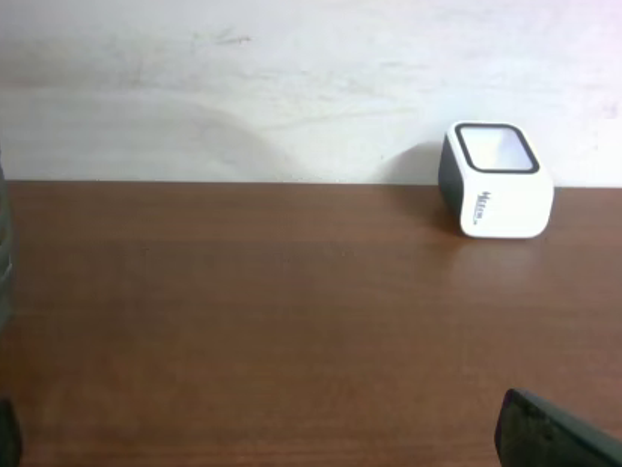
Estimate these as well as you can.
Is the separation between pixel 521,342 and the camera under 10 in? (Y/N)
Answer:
N
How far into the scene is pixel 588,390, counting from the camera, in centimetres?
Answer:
The depth is 34.5 cm.
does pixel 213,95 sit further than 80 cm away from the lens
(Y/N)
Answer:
N
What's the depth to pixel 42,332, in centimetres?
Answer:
It's 35.4 cm away.
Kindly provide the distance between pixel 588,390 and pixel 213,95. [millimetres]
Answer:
Just about 471 mm.
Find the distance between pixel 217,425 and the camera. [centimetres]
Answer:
About 29.4 cm.
